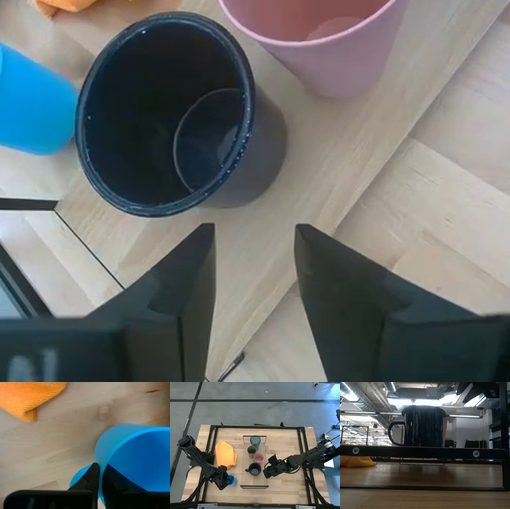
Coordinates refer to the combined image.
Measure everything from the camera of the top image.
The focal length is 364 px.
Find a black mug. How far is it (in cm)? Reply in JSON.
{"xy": [165, 113], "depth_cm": 25.8}
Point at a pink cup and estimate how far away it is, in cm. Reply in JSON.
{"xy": [319, 27], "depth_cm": 24.4}
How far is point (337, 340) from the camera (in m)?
0.077
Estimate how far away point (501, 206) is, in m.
0.228
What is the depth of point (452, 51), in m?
0.210
